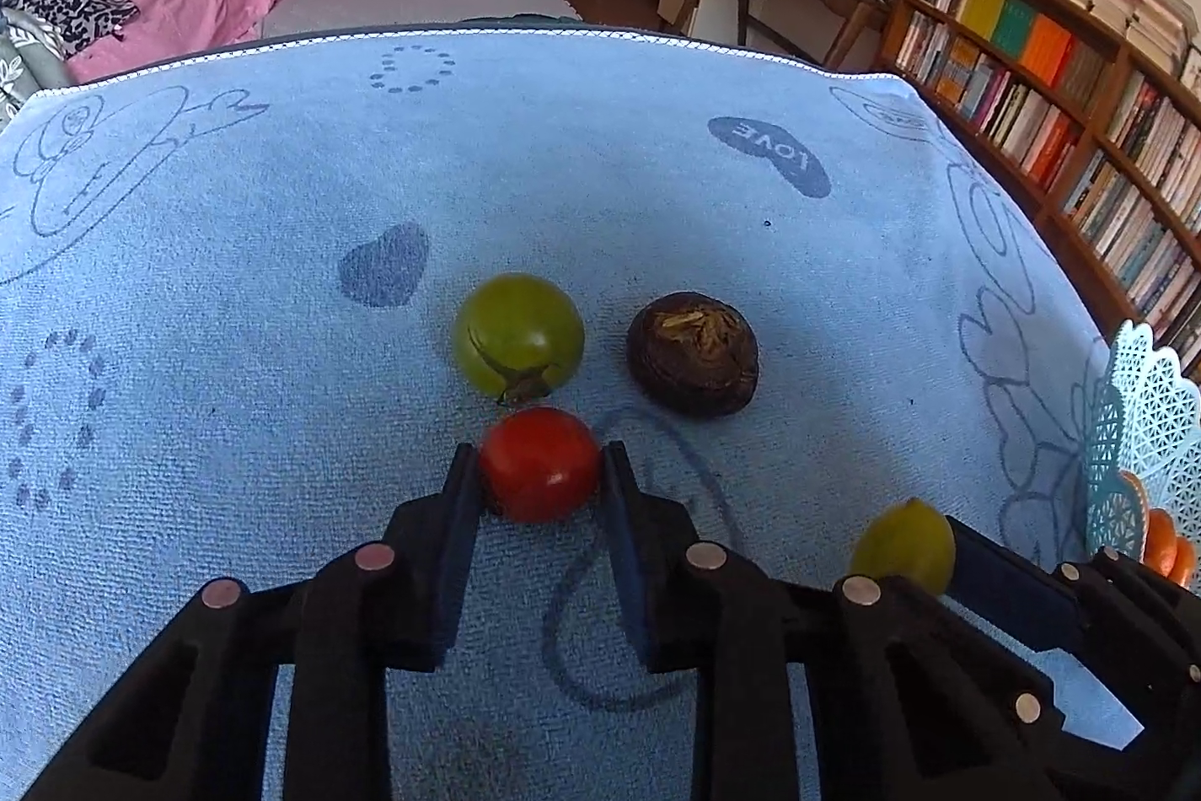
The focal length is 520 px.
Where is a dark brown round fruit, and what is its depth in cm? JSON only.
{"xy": [693, 357], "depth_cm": 13.8}
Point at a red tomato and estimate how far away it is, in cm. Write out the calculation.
Position in the image: (538, 459)
Edge pixels: (485, 479), (598, 448)
Span in pixels = √((598 − 485)² + (479 − 448)²) = 117 px
Actual span ≈ 2.7 cm
Depth = focal length × actual span / span in pixels = 520 × 2.7 / 117 = 12.0 cm
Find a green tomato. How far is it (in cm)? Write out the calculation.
Position in the image: (519, 330)
Edge pixels: (466, 376), (569, 299)
Span in pixels = √((569 − 466)² + (376 − 299)²) = 129 px
Actual span ≈ 3.3 cm
Depth = focal length × actual span / span in pixels = 520 × 3.3 / 129 = 13.3 cm
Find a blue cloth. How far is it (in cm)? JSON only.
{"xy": [163, 352], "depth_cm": 13.1}
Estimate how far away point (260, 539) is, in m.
0.107
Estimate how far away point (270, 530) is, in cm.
10.9
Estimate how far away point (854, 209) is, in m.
0.231
